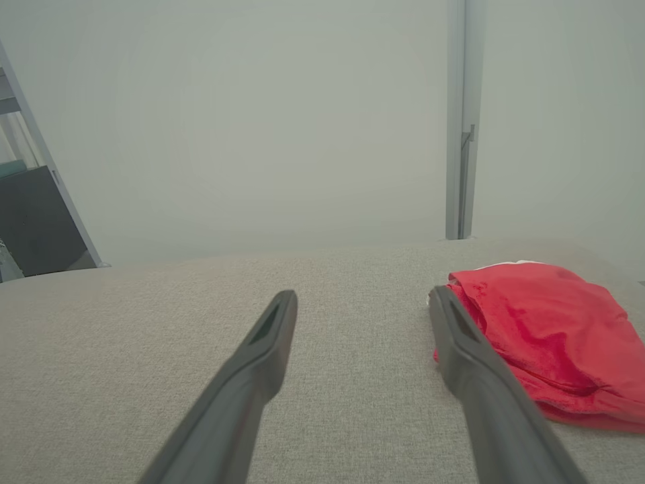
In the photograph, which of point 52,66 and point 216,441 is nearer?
point 216,441

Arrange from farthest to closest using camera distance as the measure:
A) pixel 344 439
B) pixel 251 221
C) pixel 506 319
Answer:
pixel 251 221 → pixel 506 319 → pixel 344 439

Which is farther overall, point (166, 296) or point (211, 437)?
point (166, 296)

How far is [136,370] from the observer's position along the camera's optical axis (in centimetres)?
32.0

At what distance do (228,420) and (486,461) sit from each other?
5.1cm

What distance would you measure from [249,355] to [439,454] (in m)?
0.193

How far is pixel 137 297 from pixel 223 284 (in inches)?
4.50

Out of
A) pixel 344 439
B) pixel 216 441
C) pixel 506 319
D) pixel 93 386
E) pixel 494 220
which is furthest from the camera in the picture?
pixel 494 220

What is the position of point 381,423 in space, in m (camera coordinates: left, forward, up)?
(-0.042, 0.228, -0.133)

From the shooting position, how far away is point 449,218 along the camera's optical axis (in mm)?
803

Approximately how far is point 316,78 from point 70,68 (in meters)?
0.555

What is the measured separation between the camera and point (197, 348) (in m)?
0.336

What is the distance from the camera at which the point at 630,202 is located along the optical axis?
0.716 metres

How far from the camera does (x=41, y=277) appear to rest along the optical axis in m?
0.639

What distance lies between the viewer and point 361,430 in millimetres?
226

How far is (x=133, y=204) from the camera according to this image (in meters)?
0.925

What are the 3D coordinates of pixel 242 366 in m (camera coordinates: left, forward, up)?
(0.019, 0.077, -0.029)

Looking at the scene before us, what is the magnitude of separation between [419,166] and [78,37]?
0.790 metres

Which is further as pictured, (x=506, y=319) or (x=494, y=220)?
(x=494, y=220)

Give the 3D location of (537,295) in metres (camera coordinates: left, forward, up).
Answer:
(-0.185, 0.264, -0.046)

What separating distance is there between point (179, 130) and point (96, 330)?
562 mm

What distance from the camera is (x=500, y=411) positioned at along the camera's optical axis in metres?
0.059

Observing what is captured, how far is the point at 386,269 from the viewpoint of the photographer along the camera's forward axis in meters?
0.438
